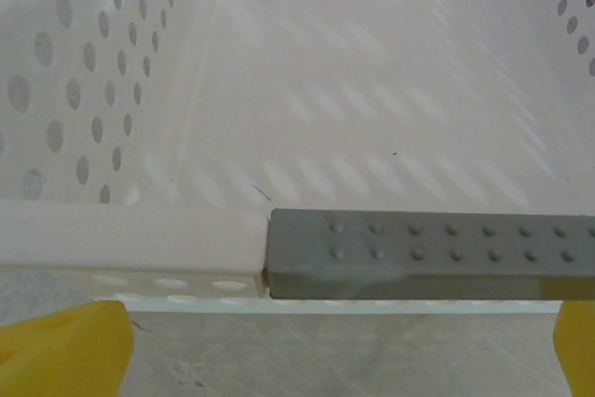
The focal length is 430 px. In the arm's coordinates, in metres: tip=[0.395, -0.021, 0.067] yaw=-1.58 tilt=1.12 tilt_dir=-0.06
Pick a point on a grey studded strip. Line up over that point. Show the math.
Grey studded strip: pixel (474, 252)
Spot straight below the gripper: (342, 323)
Offset right in the image ≈ 0.018 m
Offset up in the image ≈ 0.001 m
Image right, in the arm's axes = (cos(yaw), sin(yaw)) = (cos(-1.58), sin(-1.58)) = (-0.009, -1.000)
Image up, in the arm's axes = (-sin(yaw), cos(yaw)) = (1.000, -0.009)
Move = offset right · image right + offset up · image up = 0.018 · (-0.009, -1.000) + 0.001 · (1.000, -0.009) = (0.001, -0.018) m
New position = tip + move = (0.395, -0.021) + (0.001, -0.018) = (0.396, -0.039) m
Length of the move = √(0.001² + (-0.018)²) = 0.018 m
Lined up already (within 0.02 m)? 0.018 < 0.02, so yes
